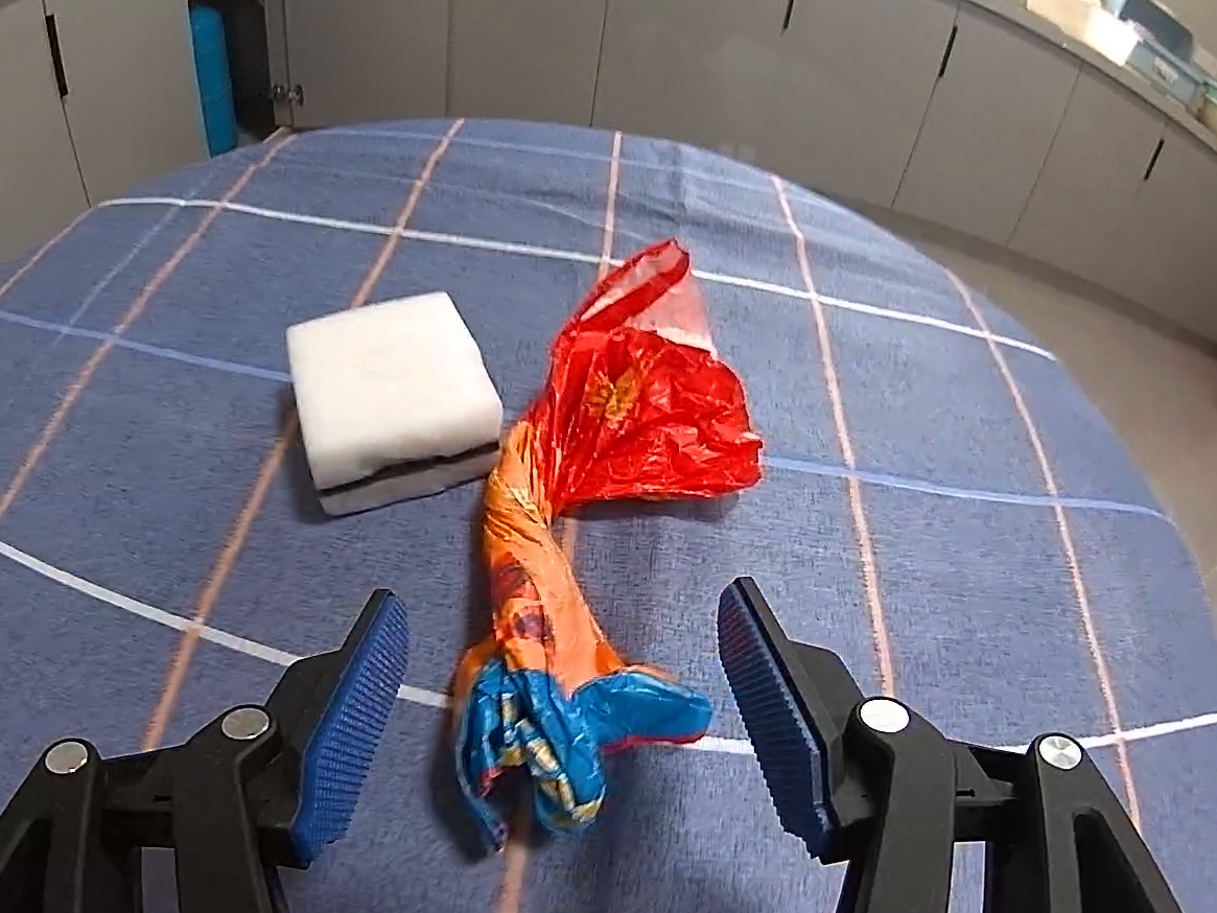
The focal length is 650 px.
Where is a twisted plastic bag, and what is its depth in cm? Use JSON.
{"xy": [530, 584], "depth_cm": 13.6}
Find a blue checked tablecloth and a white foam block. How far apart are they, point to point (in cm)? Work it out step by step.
Blue checked tablecloth: pixel (43, 395), depth ≈ 18.2 cm
White foam block: pixel (393, 384), depth ≈ 17.0 cm
Difference in the image plane ≈ 14.4 cm
Depth difference = 18.2 − 17.0 = 1.2 cm
Total distance = √(difference in the image plane² + depth difference²) = √(14.4² + 1.2²) = 14.4 cm
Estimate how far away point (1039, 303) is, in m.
1.506
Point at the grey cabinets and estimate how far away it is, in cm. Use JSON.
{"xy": [670, 19], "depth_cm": 128.5}
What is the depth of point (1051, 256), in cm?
152.9
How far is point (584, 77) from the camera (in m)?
1.431
